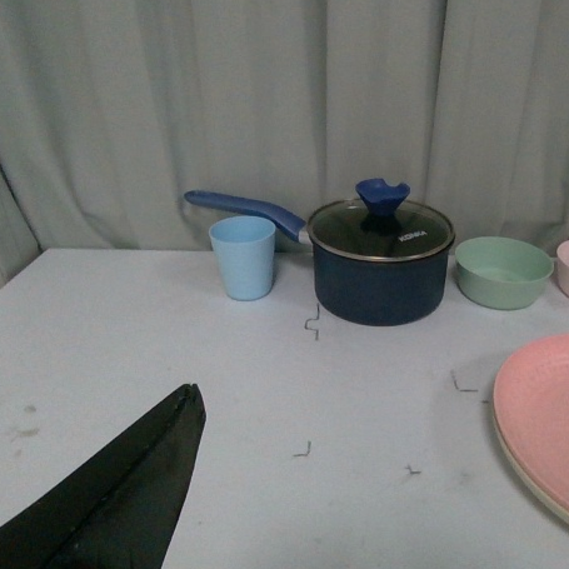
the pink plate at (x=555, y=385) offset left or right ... 18.3 cm to the right
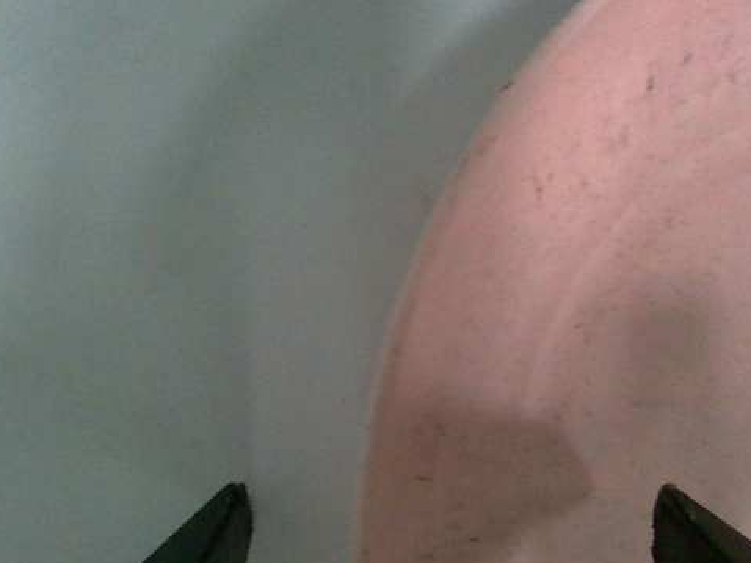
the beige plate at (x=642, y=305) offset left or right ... 3.7 cm to the right
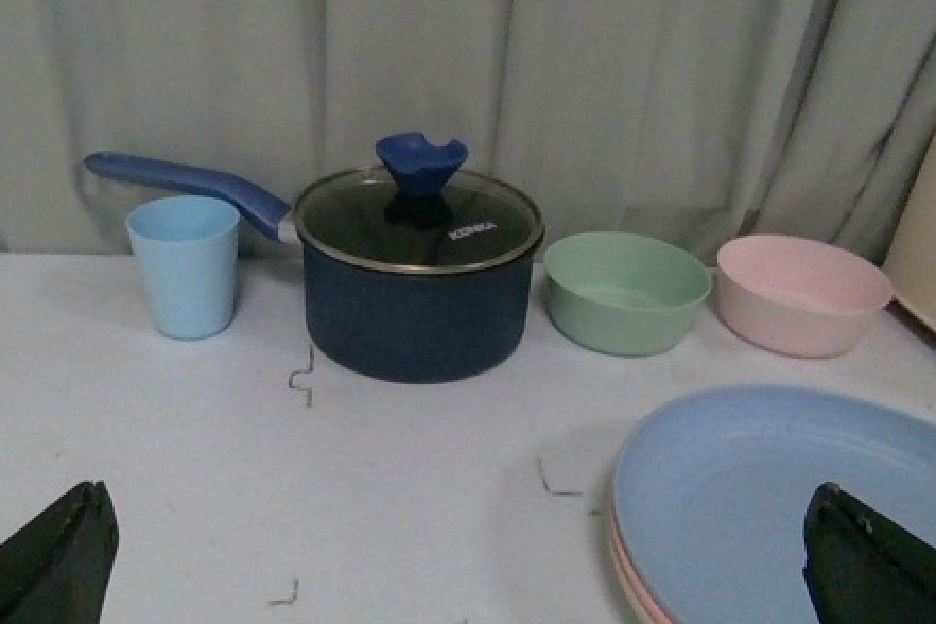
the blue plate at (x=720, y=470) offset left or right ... 19.0 cm to the right
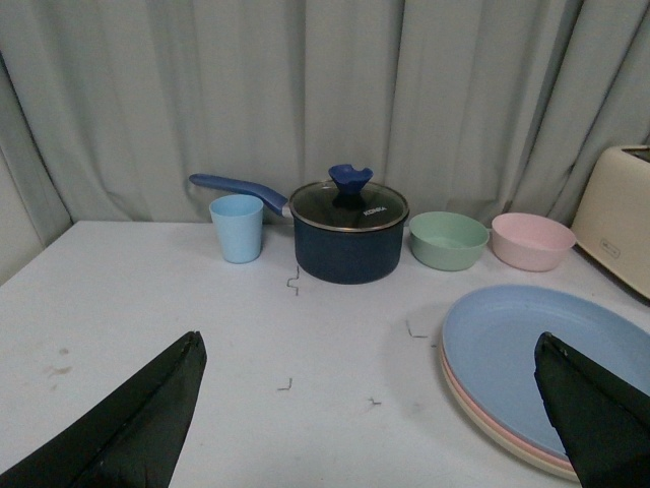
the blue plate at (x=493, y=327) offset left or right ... 18.7 cm to the right
